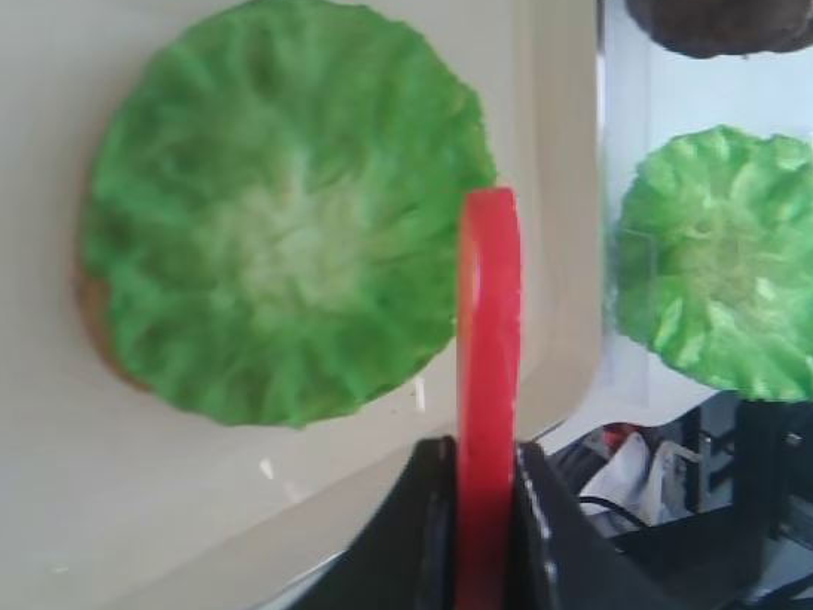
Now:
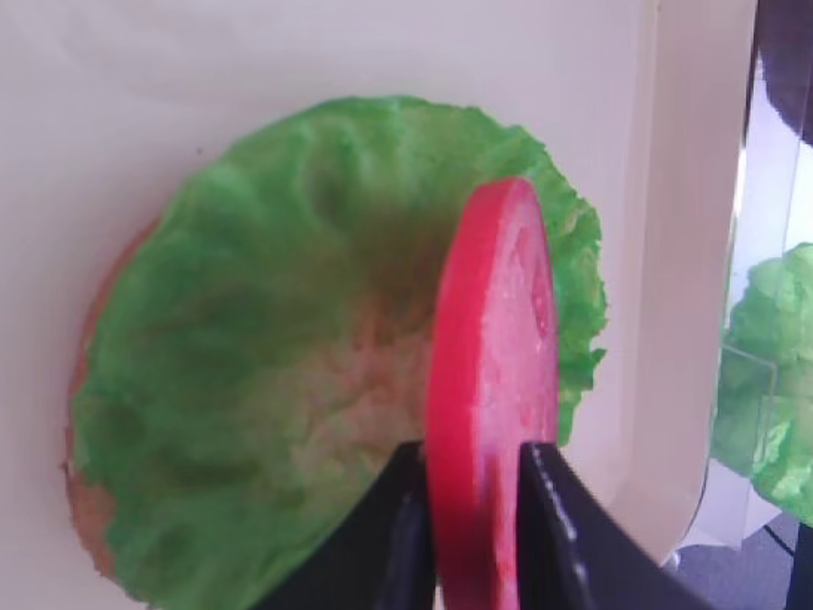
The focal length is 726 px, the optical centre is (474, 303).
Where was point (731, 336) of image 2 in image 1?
[624, 221]
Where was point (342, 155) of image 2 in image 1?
[264, 38]
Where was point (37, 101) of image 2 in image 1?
[43, 5]
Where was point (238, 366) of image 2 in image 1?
[198, 197]
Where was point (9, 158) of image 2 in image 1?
[25, 46]
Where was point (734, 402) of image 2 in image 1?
[632, 281]
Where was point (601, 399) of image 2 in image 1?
hidden
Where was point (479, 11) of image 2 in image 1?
out of view
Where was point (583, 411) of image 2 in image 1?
hidden
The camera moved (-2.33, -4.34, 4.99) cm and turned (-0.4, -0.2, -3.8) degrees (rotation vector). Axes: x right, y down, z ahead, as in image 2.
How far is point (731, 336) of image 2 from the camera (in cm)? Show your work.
Same point in image 1: (624, 221)
Lens distortion: small
Corrected for the turn = (624, 221) rotated by (0.4, 0.2, 3.8) degrees = (632, 226)
Parallax in y = 226 - 336 = -110 px
Pixels from centre = 226 - 303 = -77 px
Depth = (focal length * move down - pixels from centre * move ahead) / parallax = (726 * (-4.34) - (-77) * 4.99) / (-110) = (-3150.84 - (-384.23)) / (-110) = -2766.61 / (-110) = 25.2 cm
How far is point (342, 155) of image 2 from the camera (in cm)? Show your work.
Same point in image 1: (264, 38)
Lens distortion: small
Corrected for the turn = (264, 38) rotated by (0.4, 0.2, 3.8) degrees = (284, 19)
Parallax in y = 19 - 155 = -136 px
Pixels from centre = 19 - 303 = -284 px
Depth = (focal length * move down - pixels from centre * move ahead) / parallax = (726 * (-4.34) - (-284) * 4.99) / (-136) = (-3150.84 - (-1417.16)) / (-136) = -1733.68 / (-136) = 12.7 cm
